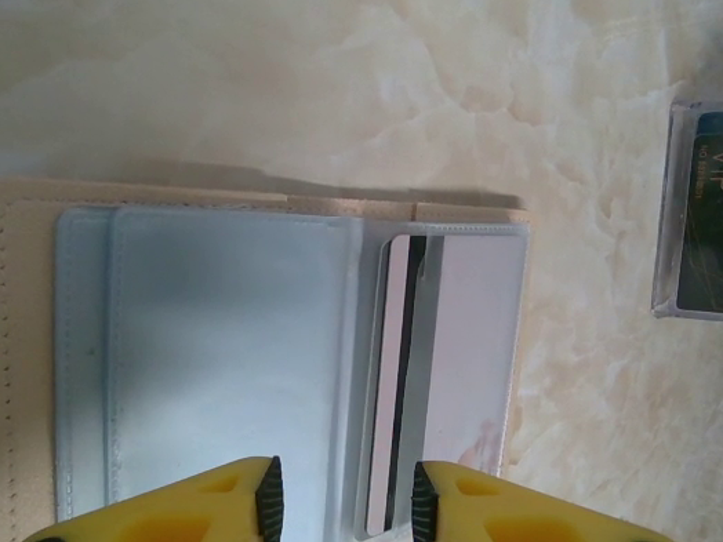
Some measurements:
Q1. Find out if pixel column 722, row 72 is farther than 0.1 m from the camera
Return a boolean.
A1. true

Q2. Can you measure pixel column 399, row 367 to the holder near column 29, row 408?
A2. Close to 0.087 m.

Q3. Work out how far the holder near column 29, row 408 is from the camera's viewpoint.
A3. Maybe 0.098 m.

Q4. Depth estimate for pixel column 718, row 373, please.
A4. The camera is 0.375 m from pixel column 718, row 373.

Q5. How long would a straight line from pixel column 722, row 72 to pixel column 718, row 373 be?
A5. Looks like 0.201 m.

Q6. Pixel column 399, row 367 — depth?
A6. 0.147 m.

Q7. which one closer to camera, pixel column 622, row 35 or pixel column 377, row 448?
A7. pixel column 377, row 448

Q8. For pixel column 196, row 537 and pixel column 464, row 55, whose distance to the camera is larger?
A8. The more distant is pixel column 464, row 55.

